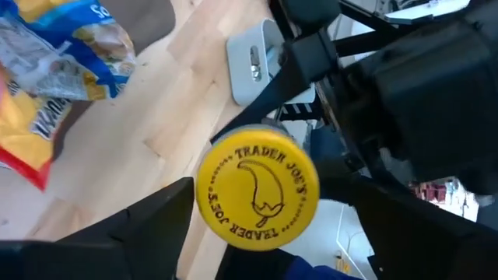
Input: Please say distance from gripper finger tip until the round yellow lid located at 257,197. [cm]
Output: 1.5cm.
